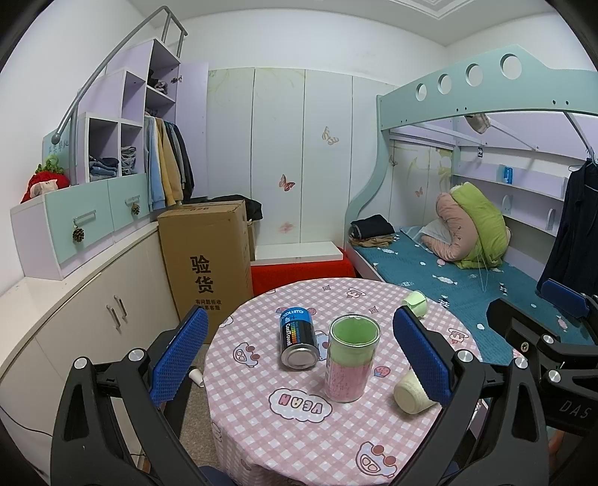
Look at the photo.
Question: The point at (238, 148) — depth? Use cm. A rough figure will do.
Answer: 163

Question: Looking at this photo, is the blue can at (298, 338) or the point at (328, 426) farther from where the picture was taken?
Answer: blue can at (298, 338)

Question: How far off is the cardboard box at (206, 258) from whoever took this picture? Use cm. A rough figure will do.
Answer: 113

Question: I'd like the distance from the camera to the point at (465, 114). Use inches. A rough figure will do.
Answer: 30

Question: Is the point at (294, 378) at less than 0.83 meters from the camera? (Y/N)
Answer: Y

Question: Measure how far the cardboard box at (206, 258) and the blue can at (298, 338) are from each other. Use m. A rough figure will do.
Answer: 0.91

